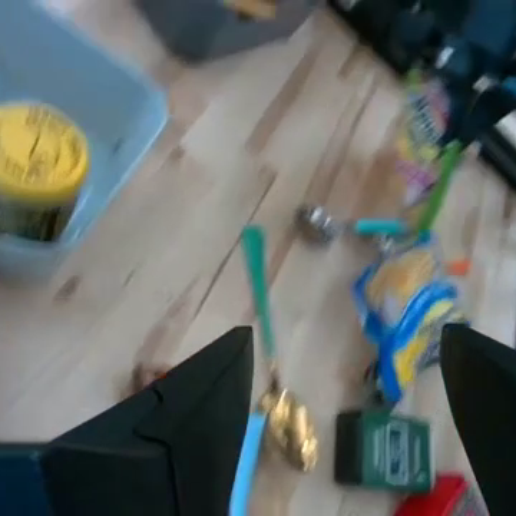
Please state the horizontal and vertical adjustment that aligns the gripper's axis with the yellow-lidded jar. I need it in cm. -> Needs 13.9 cm to the left and 2.6 cm up to point at the yellow-lidded jar.
how far ahead of the gripper tips is the yellow-lidded jar along its axis
I need it in cm. -> Approx. 11.7 cm.
